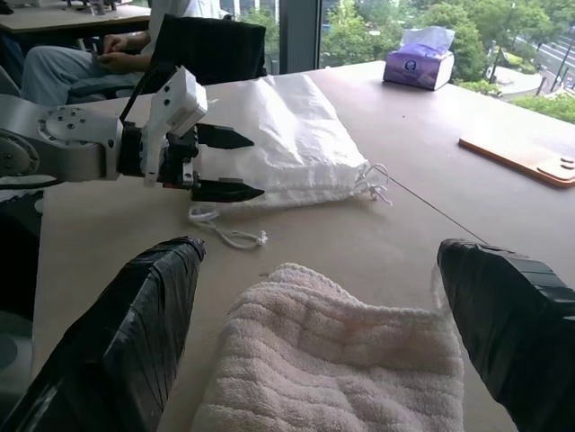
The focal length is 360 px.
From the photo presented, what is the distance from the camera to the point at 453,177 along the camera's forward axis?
41.9 cm

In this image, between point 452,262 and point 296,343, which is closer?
point 452,262

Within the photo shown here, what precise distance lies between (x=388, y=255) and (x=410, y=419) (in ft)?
0.530

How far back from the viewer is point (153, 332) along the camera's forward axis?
6.8cm

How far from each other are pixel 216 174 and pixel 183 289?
0.297 meters

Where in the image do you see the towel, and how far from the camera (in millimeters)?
(332, 359), 206 millimeters

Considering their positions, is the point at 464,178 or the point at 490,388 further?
the point at 464,178

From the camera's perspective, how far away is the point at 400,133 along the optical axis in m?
0.521

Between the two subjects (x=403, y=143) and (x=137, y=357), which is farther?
(x=403, y=143)

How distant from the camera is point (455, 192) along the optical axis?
1.290 ft

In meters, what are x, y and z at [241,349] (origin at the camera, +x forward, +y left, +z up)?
(0.193, 0.021, -0.070)

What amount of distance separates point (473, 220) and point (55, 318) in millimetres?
382

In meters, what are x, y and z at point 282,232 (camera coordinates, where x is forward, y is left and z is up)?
(0.346, -0.002, -0.011)

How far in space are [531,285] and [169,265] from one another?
73mm

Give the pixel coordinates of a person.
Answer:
[81,63]

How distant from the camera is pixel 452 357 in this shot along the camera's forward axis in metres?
0.193

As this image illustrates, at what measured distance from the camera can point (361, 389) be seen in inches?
7.18

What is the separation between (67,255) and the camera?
327mm

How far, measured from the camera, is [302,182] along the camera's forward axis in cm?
38.1
